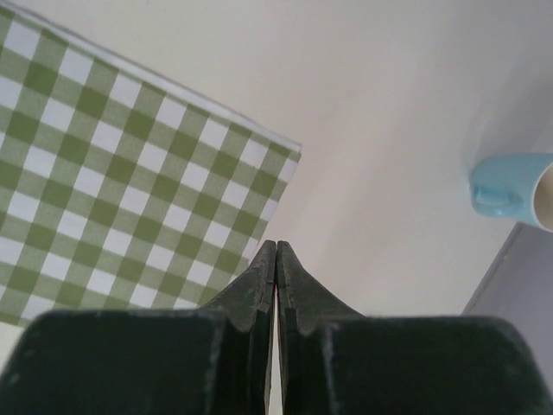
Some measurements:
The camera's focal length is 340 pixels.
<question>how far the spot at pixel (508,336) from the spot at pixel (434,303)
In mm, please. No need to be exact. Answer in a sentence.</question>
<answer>The distance from the spot at pixel (508,336) to the spot at pixel (434,303) is 491 millimetres.</answer>
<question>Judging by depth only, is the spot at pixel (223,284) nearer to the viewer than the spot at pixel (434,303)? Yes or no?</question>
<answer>Yes.</answer>
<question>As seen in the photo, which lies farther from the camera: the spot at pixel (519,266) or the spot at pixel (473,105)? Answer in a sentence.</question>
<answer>Comparing the spot at pixel (473,105) and the spot at pixel (519,266), the more distant object is the spot at pixel (519,266).</answer>
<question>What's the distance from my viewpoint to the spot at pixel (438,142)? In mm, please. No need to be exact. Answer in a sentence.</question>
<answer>From the look of it, the spot at pixel (438,142) is 415 millimetres from the camera.</answer>
